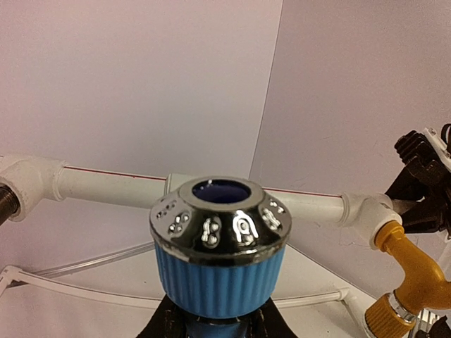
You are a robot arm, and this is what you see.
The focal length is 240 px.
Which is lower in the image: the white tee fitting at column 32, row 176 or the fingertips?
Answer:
the fingertips
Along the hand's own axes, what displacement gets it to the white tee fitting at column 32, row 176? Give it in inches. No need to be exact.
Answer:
5 in left, 1 in up, 2 in forward
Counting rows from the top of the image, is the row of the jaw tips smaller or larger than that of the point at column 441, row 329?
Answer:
smaller
